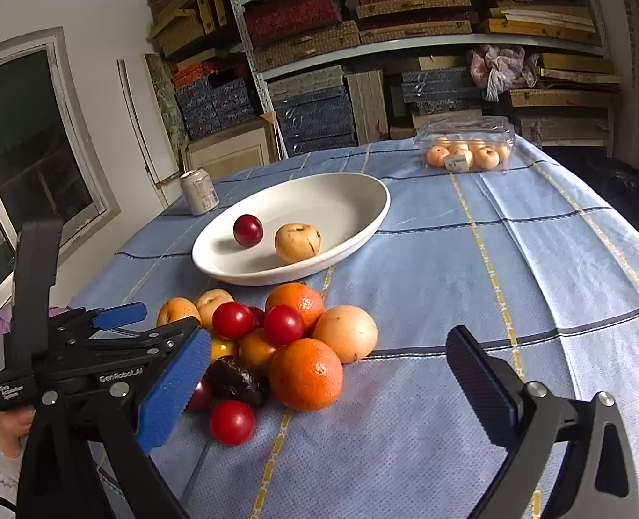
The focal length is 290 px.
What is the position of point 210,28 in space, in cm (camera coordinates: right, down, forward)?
(-64.0, -130.9, 115.7)

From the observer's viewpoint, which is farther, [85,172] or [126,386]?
[85,172]

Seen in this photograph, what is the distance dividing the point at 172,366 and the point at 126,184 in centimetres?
160.6

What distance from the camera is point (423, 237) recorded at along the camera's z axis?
0.302m

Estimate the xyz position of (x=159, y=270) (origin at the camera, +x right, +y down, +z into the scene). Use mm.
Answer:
(-256, 19, 410)

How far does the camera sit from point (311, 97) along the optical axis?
1.278 meters

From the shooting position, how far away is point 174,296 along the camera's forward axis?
0.336m

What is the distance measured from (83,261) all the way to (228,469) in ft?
4.475

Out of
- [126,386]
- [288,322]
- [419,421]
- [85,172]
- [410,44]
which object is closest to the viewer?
[126,386]

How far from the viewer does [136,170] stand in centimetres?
131.4

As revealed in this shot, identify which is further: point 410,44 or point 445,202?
point 410,44

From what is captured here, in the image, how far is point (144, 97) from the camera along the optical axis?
49.28 inches

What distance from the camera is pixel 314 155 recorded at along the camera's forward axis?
0.674 m

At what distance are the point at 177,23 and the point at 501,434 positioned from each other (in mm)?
2025

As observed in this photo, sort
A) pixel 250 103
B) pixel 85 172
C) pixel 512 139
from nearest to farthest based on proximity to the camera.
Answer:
pixel 512 139 → pixel 85 172 → pixel 250 103

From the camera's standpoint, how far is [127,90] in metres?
1.144

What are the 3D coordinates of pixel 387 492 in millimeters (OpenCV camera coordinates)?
(36, 129, 117)

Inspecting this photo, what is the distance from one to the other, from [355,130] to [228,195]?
0.970 meters

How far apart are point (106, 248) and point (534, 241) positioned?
5.172ft

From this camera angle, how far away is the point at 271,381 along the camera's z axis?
0.173 metres

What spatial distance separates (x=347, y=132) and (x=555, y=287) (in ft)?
4.422

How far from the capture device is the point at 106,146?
1111 millimetres

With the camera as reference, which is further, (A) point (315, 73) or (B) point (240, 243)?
(A) point (315, 73)
